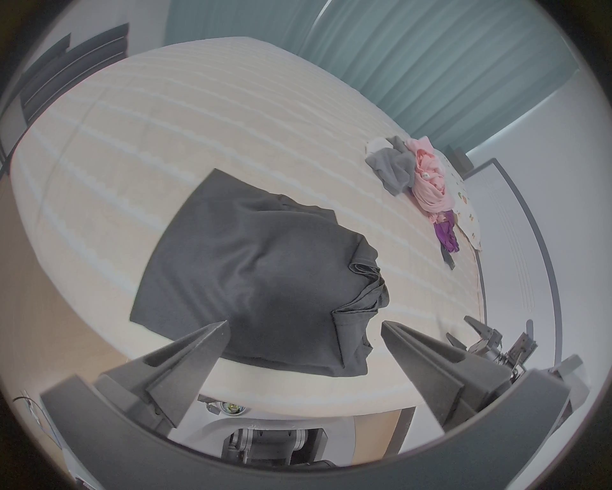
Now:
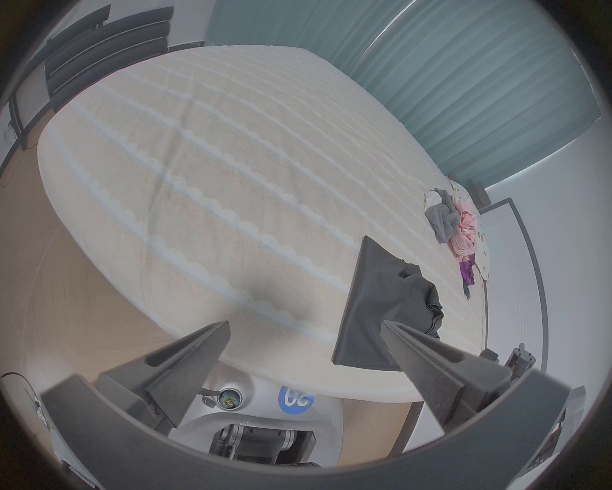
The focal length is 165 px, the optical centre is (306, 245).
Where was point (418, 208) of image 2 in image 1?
[352, 153]
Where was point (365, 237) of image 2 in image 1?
[214, 171]
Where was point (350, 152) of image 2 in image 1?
[239, 101]
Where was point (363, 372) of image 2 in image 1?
hidden
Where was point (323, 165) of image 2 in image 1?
[188, 116]
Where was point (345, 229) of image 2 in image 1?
[186, 166]
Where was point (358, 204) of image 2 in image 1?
[222, 141]
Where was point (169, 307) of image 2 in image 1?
out of view
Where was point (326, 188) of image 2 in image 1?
[179, 133]
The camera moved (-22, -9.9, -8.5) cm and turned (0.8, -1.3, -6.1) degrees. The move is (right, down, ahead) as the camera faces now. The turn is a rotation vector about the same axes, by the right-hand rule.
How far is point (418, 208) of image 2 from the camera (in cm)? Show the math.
In image 1: (352, 153)
Lens distortion: too large to triangulate
Depth by eye ≈ 47.7 cm
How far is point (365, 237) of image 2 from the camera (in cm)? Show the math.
In image 1: (214, 171)
Lens distortion: too large to triangulate
Depth by eye ≈ 28.9 cm
